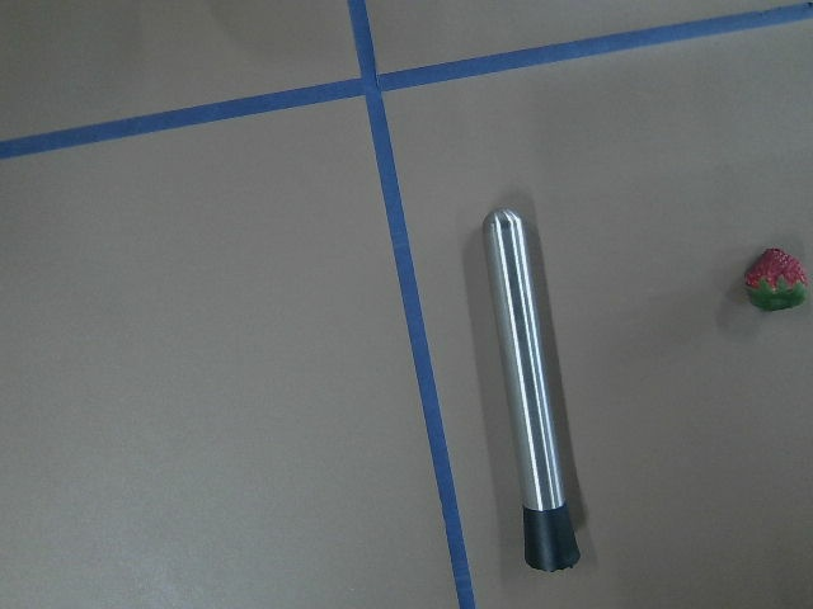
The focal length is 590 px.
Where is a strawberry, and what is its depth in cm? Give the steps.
Position in the image: (775, 279)
Edges: (769, 248), (781, 308)
Size in pixels = √((781 − 769)² + (308 − 248)²) = 61 px
True size ≈ 3.7 cm
Distance = focal length × true size ÷ size in pixels = 590 × 3.7 ÷ 61 = 35.8 cm
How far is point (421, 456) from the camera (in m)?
0.355
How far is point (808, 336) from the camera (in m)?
0.360
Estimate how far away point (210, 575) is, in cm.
35.5
